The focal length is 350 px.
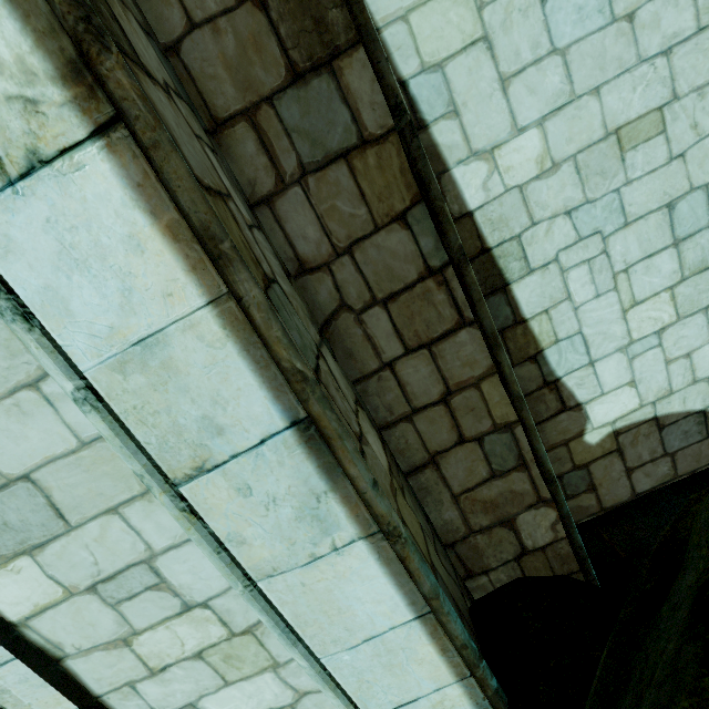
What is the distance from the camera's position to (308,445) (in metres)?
1.28

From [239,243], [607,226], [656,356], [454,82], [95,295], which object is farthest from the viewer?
[656,356]

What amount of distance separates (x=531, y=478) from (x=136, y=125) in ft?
9.68

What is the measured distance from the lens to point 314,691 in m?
2.16

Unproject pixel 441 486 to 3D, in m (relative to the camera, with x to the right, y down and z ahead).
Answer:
(0.64, 0.97, 2.60)

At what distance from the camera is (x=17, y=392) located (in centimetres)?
150

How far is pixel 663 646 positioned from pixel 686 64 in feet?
11.7

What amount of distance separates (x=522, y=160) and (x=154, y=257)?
2681mm

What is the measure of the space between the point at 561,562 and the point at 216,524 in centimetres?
287

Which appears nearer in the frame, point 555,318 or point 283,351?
point 283,351

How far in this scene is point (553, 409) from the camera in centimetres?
326

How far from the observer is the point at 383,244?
207 centimetres

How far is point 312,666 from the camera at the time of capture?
1574 mm

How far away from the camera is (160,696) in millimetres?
2084

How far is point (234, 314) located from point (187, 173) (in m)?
0.41

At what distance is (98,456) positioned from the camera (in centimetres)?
162

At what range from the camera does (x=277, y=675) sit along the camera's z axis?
2084 mm

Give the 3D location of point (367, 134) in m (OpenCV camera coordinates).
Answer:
(0.07, -1.17, 1.89)

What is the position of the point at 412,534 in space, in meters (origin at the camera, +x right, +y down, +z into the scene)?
(0.28, 0.86, 1.68)

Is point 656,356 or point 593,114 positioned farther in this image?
point 656,356

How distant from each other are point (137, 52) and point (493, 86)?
2.28 m

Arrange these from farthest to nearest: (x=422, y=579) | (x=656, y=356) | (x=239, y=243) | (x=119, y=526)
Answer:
1. (x=656, y=356)
2. (x=119, y=526)
3. (x=422, y=579)
4. (x=239, y=243)

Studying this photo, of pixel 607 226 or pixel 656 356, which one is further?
pixel 656 356
